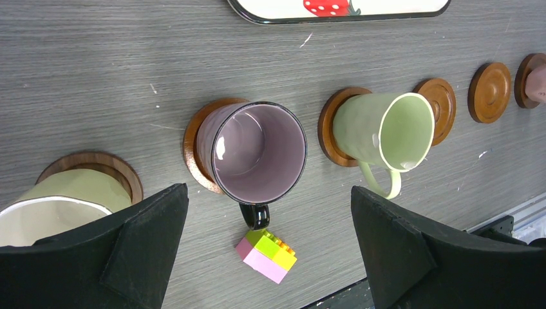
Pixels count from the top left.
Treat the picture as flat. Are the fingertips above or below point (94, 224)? above
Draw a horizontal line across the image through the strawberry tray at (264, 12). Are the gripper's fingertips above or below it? below
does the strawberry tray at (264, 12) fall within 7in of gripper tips no
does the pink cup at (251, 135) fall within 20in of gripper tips yes
